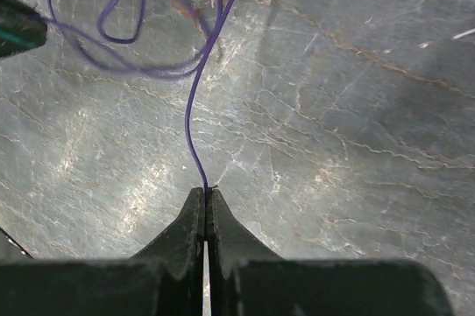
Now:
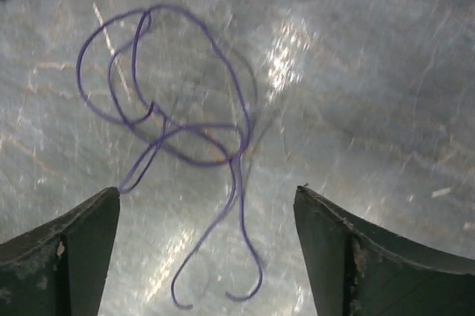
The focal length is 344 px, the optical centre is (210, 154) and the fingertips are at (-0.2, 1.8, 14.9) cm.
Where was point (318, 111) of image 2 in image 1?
out of view
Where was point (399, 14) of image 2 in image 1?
out of view
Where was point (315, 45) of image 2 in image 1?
out of view
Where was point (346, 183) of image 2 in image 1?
[344, 33]
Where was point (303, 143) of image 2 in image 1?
out of view
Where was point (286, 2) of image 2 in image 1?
out of view
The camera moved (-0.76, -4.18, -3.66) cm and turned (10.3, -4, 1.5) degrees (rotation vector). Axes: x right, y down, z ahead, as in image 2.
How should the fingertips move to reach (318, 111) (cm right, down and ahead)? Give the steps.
Same point in image 1: out of view, so can't triangulate
Estimated depth ≈ 17.7 cm
Right of the camera = (x - centre x) × depth / focal length = (318 - 210) × 17.7 / 344 = 5.6 cm
Down from the camera = (y - centre y) × depth / focal length = (111 - 154) × 17.7 / 344 = -2.2 cm
Offset = (right, down, depth) - fingertips = (5.6, -2.2, 17.7) - (-0.2, 1.8, 14.9) = (5.8, -4.0, 2.8) cm
Between the fingers? no
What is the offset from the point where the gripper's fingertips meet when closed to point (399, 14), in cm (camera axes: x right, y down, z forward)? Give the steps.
Same point in image 1: out of view, so can't triangulate
Estimated depth ≈ 14.9 cm
Right of the camera ≈ 8.3 cm
Down from the camera ≈ -6.2 cm
Offset = (right, down, depth) - fingertips = (8.3, -6.2, 14.9) - (-0.2, 1.8, 14.9) = (8.5, -8.0, 0.0) cm
Between the fingers? no
